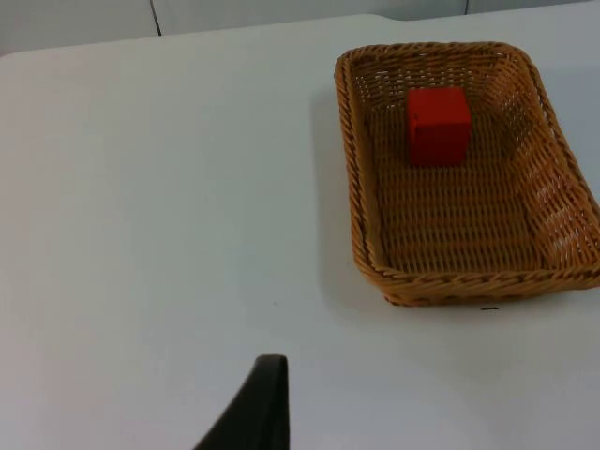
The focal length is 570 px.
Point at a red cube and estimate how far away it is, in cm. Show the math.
Pixel: (438, 126)
Endpoints: (439, 87), (439, 166)
Size in pixels = 166 - 87 = 79 px
Actual size ~ 7.2 cm
Depth = focal length * actual size / size in pixels = 570 * 7.2 / 79 = 51.9 cm
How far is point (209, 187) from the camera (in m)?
0.558
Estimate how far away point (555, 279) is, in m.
0.403
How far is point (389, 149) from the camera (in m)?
0.564
